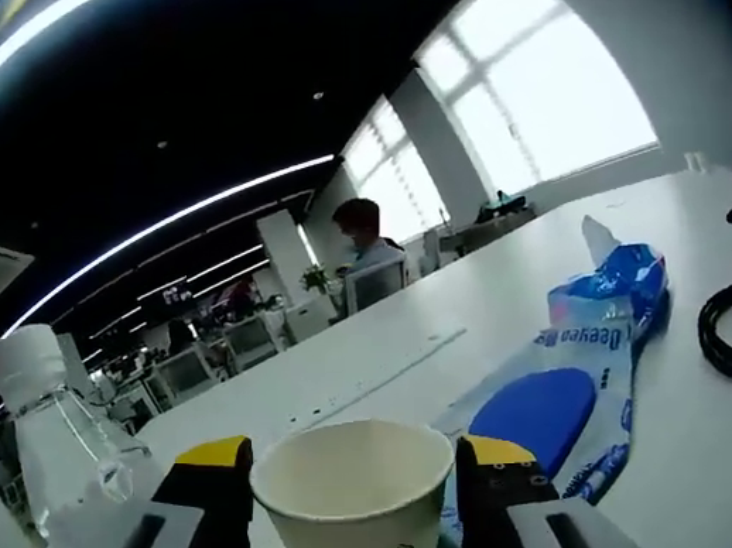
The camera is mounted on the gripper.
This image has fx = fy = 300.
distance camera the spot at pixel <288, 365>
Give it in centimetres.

Depth: 67.3 cm.

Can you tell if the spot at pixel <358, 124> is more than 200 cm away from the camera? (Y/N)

Y.

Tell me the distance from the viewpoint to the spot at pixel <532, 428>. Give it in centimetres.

The spot at pixel <532, 428> sits about 14.4 cm away.

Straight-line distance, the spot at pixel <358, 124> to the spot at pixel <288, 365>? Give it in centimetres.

439.5 cm or so.

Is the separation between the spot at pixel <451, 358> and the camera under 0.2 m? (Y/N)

N.

